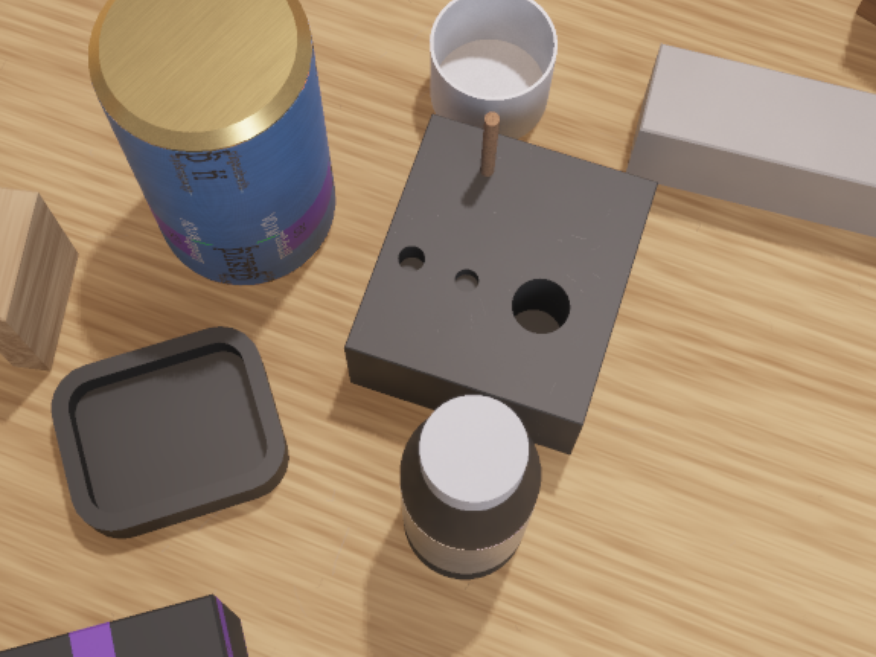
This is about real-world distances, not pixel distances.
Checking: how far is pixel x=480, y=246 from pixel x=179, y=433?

about 0.12 metres

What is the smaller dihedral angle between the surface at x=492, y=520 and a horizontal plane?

about 69 degrees

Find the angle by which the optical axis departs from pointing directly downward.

about 18 degrees

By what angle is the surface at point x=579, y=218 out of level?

about 0 degrees

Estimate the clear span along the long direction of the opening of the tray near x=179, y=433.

about 0.06 metres

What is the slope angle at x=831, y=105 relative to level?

about 0 degrees

